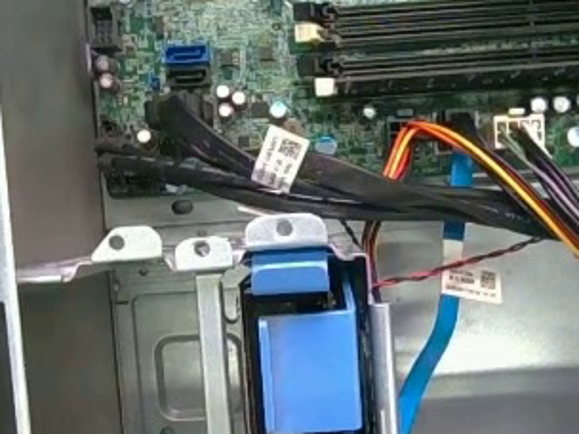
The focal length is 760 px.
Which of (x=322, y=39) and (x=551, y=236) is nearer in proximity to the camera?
(x=551, y=236)

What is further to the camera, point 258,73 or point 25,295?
point 258,73

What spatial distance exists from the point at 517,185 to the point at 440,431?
0.416 ft

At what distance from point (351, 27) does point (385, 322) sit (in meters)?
0.156

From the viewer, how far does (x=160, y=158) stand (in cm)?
27.1

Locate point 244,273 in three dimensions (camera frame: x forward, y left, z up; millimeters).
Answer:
(169, 10, -13)

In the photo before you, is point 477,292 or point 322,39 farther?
point 322,39

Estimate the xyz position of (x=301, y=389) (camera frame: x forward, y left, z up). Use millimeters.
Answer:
(164, -3, -38)

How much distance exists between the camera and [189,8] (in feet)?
1.003

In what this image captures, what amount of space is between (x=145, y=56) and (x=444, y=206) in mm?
136

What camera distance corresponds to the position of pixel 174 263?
0.535 ft

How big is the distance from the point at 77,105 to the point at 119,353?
108mm

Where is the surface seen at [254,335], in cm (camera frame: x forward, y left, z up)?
(16.7, 0.8, -2.7)

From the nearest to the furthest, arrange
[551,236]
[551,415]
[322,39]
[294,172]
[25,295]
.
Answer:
[25,295] → [294,172] → [551,236] → [322,39] → [551,415]

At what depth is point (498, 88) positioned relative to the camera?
29.5 centimetres

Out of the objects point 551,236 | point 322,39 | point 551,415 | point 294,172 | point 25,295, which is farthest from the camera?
point 551,415

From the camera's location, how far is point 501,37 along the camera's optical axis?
11.63 inches

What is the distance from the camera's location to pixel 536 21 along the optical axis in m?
0.296

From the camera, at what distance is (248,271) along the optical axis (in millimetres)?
165

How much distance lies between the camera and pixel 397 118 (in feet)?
0.943

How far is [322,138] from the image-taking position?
0.302 meters

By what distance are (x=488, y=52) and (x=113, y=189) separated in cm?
15.7

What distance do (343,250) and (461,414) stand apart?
0.181 m
